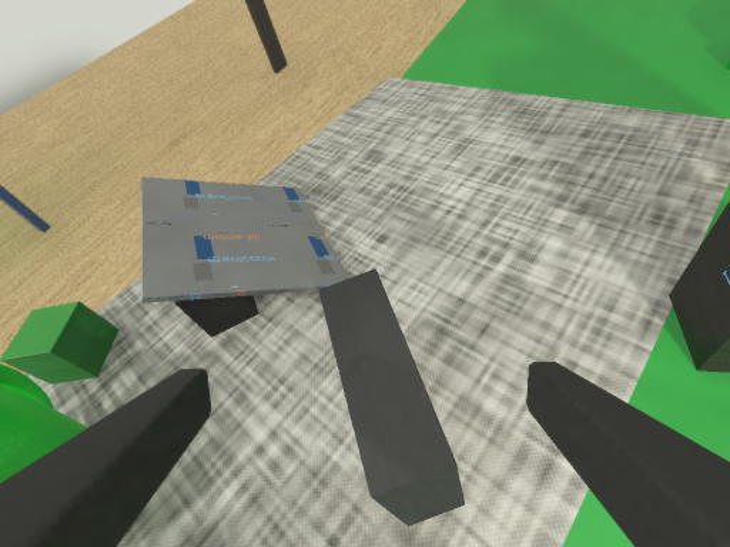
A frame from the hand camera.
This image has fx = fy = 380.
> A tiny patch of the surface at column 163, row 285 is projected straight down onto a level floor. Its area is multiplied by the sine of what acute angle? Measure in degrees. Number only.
57
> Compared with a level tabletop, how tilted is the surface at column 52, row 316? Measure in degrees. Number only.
0
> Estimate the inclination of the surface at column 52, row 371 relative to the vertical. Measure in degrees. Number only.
0
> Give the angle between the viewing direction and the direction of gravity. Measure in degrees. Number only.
42
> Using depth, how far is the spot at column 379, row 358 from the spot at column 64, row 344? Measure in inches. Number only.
8.6
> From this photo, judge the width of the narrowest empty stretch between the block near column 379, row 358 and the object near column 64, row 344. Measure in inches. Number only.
7.2
